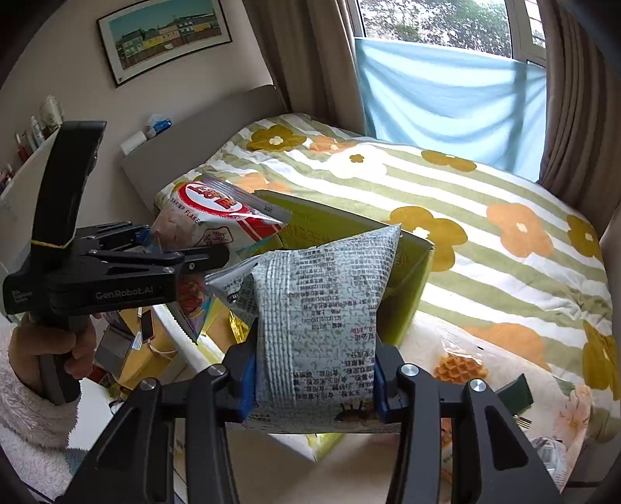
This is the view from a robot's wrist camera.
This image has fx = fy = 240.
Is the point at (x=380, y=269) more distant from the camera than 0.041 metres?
Yes.
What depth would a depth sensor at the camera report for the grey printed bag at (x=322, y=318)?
0.09 metres.
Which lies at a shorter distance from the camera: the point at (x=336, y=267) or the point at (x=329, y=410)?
The point at (x=329, y=410).
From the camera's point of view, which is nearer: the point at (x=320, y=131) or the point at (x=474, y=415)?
The point at (x=474, y=415).
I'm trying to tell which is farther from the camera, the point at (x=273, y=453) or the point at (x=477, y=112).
The point at (x=477, y=112).
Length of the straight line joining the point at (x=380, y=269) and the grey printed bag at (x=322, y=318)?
0.03 metres.
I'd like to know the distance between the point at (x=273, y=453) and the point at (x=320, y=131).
1.38 metres.
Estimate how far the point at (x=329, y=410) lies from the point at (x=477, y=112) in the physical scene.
1.40 metres.
